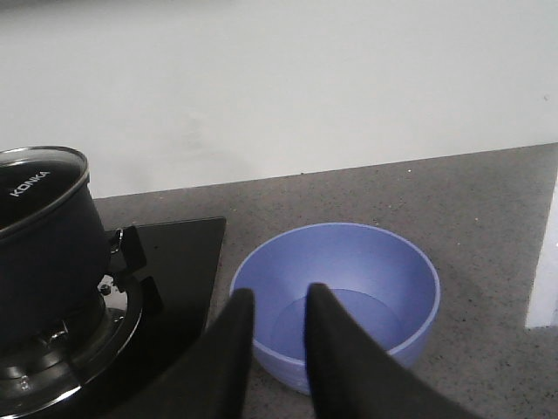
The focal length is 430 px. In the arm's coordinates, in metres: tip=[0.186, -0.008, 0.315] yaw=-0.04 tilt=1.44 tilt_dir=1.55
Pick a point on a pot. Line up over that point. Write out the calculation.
Pot: at (44, 236)
Where the gripper would land: (288, 332)
Gap right in the picture ≈ -0.171 m
Gap up in the picture ≈ 0.161 m
Picture right, in the arm's axes = (cos(yaw), sin(yaw)) = (cos(-0.04), sin(-0.04)) = (0.999, -0.040)
Picture up, in the arm's axes = (-sin(yaw), cos(yaw)) = (0.040, 0.999)
Move = gap right × picture right + gap up × picture up = -0.171 × (0.999, -0.040) + 0.161 × (0.040, 0.999) = (-0.164, 0.168) m
New position = tip + move = (0.186, -0.008) + (-0.164, 0.168) = (0.022, 0.160) m
Length of the move = √((-0.164)² + 0.168²) = 0.235 m
Lined up before the move (within 0.02 m)? 0.235 ≥ 0.02, so no
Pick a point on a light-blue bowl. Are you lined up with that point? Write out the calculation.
Light-blue bowl: at (349, 279)
Where the gripper would land: (288, 332)
Gap right in the picture ≈ 0.037 m
Gap up in the picture ≈ 0.213 m
Picture right, in the arm's axes = (cos(yaw), sin(yaw)) = (cos(-0.04), sin(-0.04)) = (0.999, -0.040)
Picture up, in the arm's axes = (-sin(yaw), cos(yaw)) = (0.040, 0.999)
Move = gap right × picture right + gap up × picture up = 0.037 × (0.999, -0.040) + 0.213 × (0.040, 0.999) = (0.045, 0.211) m
New position = tip + move = (0.186, -0.008) + (0.045, 0.211) = (0.231, 0.203) m
Length of the move = √(0.045² + 0.211²) = 0.216 m
Lined up (within 0.02 m)? 0.216 ≥ 0.02, so no
